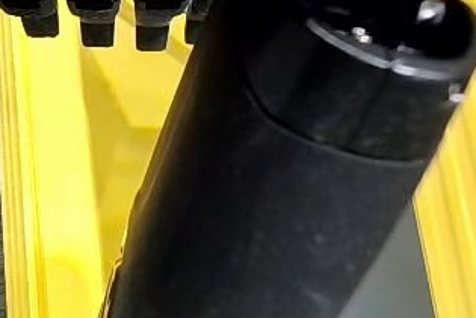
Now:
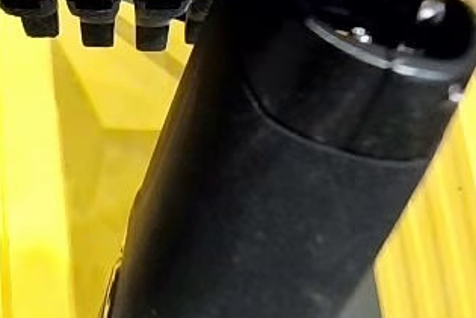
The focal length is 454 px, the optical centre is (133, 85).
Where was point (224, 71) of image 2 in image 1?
on the gripper
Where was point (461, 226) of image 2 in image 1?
out of view
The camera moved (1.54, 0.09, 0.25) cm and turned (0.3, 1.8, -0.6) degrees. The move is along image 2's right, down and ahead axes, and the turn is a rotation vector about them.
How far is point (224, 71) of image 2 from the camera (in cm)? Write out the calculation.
Match in image 1: it moves with the camera, so can't triangulate
Depth by eye ≈ 6.2 cm
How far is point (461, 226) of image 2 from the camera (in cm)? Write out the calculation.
Match in image 1: out of view, so can't triangulate
Depth by eye ≈ 19.7 cm
